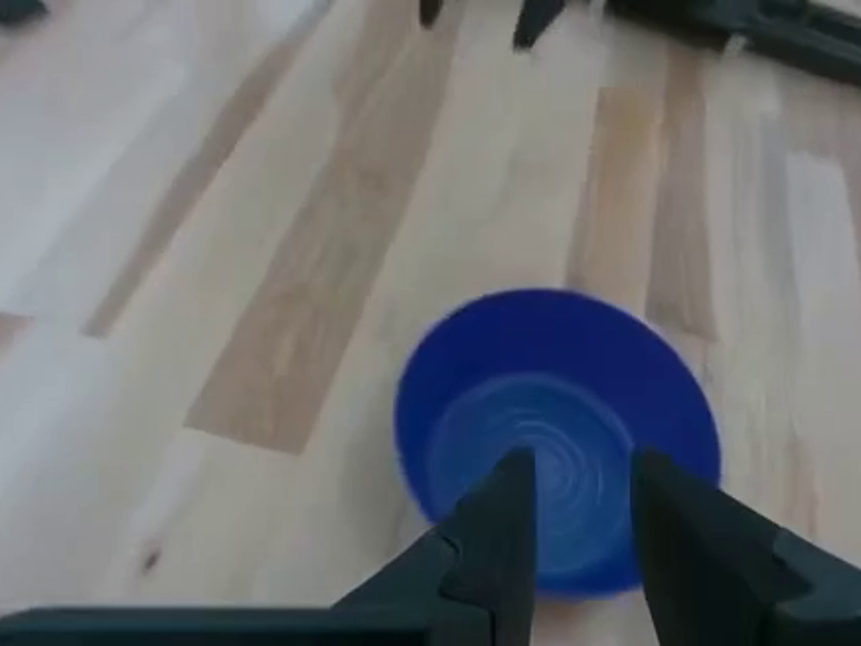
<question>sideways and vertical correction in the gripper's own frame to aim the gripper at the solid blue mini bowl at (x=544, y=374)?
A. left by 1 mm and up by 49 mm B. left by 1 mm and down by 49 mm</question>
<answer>B. left by 1 mm and down by 49 mm</answer>
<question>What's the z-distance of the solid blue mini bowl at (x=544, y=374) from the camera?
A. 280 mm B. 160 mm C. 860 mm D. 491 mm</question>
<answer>A. 280 mm</answer>
